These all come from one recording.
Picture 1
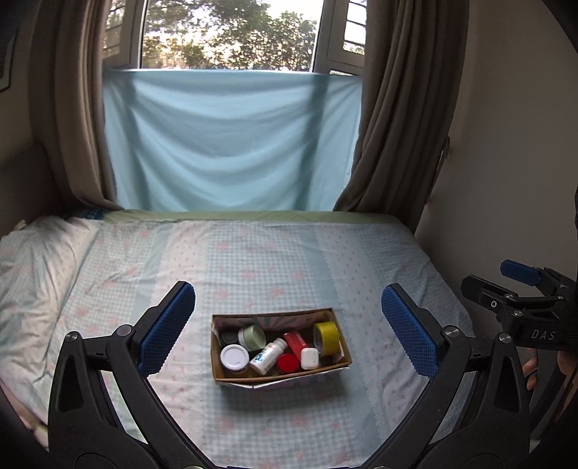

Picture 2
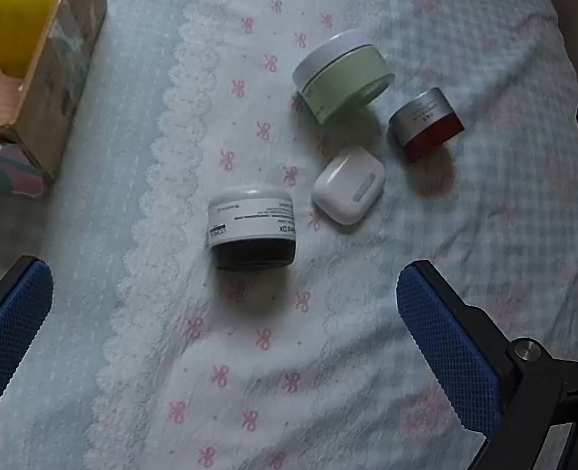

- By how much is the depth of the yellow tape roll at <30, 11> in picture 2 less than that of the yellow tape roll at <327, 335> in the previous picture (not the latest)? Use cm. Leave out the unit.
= 31.2
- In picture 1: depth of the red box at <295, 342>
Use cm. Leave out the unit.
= 51.8
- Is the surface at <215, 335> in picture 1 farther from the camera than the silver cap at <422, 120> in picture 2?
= yes
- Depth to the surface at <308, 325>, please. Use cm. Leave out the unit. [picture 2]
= 28.5
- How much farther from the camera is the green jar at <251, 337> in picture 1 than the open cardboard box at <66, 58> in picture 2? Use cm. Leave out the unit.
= 27.1
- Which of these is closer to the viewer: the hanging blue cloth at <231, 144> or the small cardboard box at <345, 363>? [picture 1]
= small cardboard box
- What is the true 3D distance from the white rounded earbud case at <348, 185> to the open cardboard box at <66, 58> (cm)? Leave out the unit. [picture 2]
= 21.5
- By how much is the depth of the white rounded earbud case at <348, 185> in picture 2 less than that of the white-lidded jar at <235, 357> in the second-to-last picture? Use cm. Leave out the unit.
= 15.2
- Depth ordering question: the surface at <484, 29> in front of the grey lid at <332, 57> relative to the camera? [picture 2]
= no
